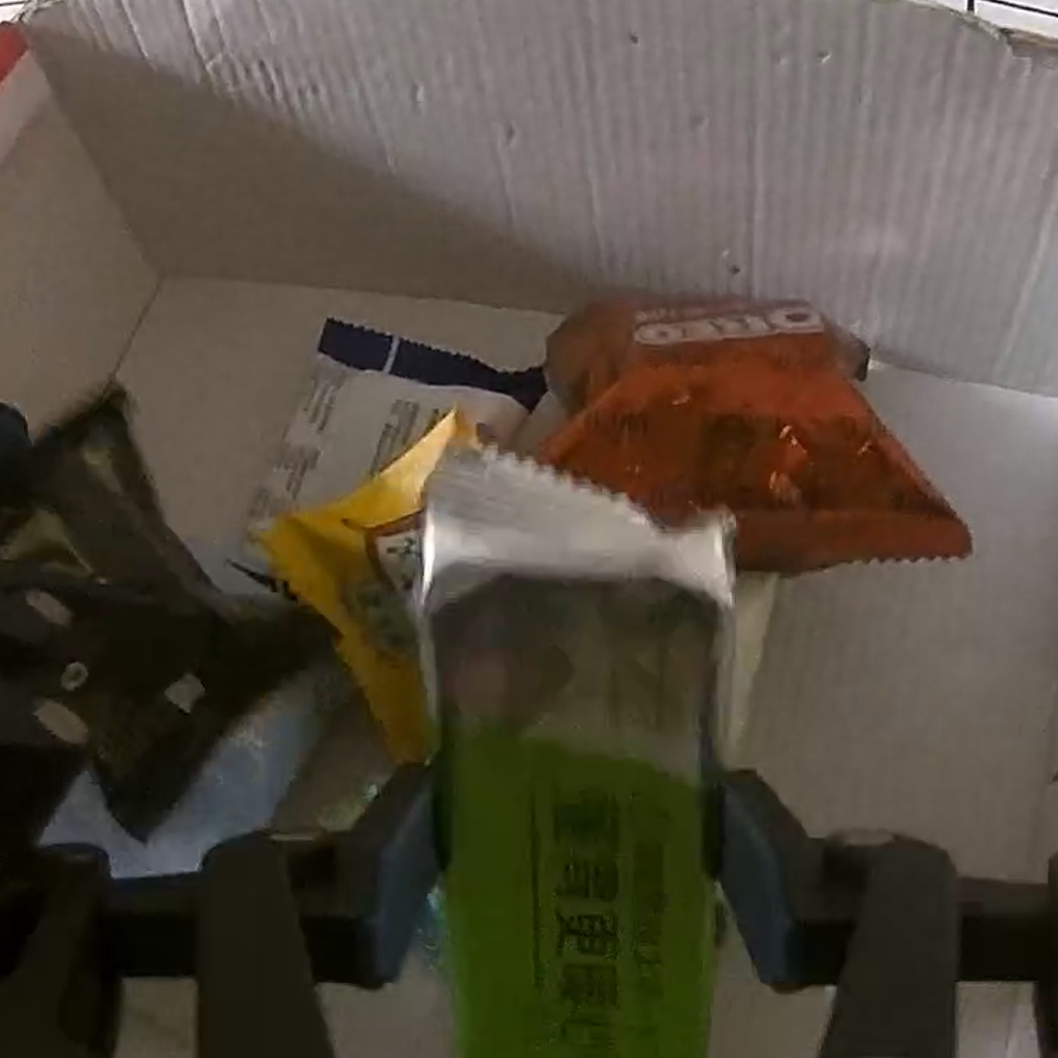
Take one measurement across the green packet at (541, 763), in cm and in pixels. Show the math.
Actual size: about 3.4 cm
Endpoints: (435, 762), (715, 767)
Apparent size = sqrt((715 - 435)^2 + (767 - 762)^2) = 280 px
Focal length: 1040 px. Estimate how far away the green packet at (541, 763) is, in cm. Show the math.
Distance from the camera = focal length * actual size / apparent size = 1040 * 3.4 / 280 = 12.6 cm
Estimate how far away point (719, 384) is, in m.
0.19
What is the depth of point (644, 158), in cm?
22.0
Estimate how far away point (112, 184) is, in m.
0.27
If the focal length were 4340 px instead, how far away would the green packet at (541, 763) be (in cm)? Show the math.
Distance from the camera = focal length * actual size / apparent size = 4340 * 3.4 / 280 = 52.7 cm
